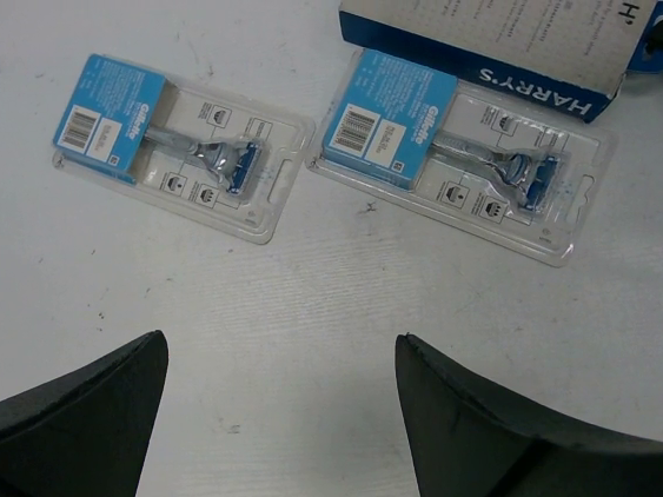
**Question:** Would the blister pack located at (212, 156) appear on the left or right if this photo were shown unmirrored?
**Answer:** left

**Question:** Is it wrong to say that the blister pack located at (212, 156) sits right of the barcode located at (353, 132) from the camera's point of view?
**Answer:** yes

